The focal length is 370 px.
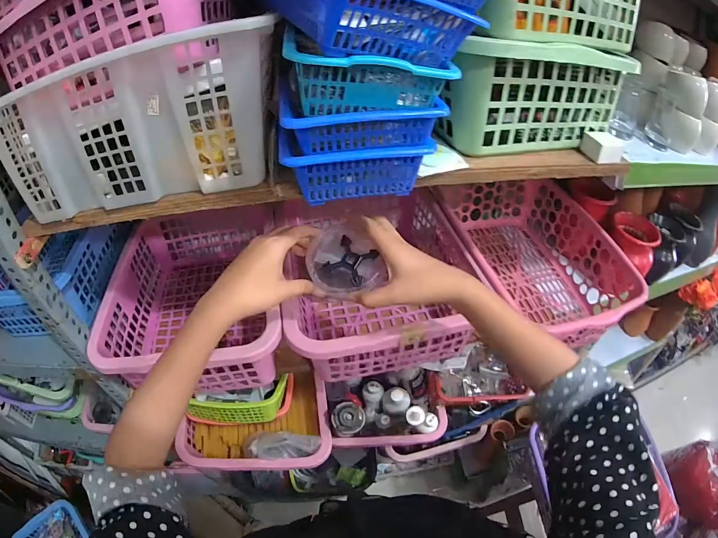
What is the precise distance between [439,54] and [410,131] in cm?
6.9

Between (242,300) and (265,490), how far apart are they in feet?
3.41

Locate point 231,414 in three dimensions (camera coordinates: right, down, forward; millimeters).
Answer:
(-235, 279, 621)

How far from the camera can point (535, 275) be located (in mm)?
738

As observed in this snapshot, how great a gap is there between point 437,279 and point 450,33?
23.1cm

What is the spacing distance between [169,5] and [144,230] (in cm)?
57.7

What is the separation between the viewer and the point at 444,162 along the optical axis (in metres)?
0.37

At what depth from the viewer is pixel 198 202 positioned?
0.35 meters

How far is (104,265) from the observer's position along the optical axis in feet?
1.97

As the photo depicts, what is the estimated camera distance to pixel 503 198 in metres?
0.84

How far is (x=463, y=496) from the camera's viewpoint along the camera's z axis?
4.344 feet

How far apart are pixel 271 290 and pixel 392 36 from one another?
0.26 meters

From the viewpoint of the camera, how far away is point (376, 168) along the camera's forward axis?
0.30 meters

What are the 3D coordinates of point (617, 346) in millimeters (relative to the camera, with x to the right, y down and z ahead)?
(957, 301, 1084)

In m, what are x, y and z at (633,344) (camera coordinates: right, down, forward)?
(1.039, 0.301, 1.073)

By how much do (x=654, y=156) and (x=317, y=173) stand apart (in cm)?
60.9

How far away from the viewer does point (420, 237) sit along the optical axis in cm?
81.3

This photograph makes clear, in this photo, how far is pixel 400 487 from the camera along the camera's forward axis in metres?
1.36

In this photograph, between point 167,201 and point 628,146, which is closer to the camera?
point 167,201
